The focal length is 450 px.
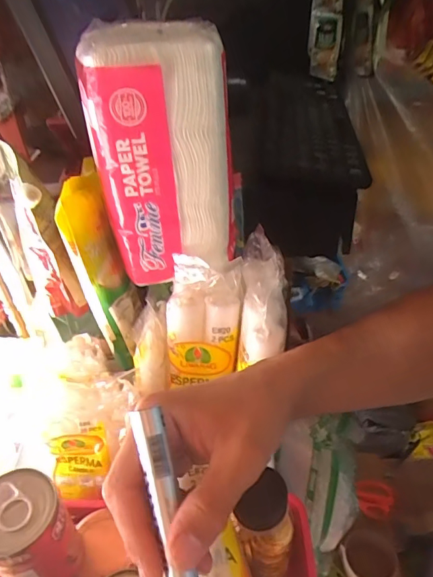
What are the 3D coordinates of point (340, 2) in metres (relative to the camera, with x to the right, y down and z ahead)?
(0.189, -0.437, 0.680)

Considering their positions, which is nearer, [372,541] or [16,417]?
[372,541]

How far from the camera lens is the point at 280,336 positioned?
13.46 inches

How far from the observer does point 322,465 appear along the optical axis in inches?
16.75

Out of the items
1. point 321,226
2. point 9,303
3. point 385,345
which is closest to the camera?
point 385,345

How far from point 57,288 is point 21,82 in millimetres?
414

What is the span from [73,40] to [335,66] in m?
0.42

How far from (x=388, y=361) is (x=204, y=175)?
0.20 meters

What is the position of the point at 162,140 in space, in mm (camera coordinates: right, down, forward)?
(-41, -112, 338)

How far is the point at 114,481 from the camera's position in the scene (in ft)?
0.73

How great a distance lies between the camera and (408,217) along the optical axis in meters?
0.85

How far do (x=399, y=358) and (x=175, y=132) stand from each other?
242 mm

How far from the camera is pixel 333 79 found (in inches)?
29.39

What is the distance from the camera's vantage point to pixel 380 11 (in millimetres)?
665

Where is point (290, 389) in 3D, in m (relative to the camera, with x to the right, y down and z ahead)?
(0.047, 0.063, 0.280)

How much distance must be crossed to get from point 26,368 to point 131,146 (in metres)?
1.18

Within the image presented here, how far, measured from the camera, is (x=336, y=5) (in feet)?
2.25

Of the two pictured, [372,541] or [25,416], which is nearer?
[372,541]

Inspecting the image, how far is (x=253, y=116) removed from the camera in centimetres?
83.6

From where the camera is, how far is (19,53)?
0.59 metres

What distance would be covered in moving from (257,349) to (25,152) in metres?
0.49

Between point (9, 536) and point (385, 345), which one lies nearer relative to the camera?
point (9, 536)

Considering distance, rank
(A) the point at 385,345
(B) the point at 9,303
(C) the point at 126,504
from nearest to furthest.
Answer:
1. (C) the point at 126,504
2. (A) the point at 385,345
3. (B) the point at 9,303
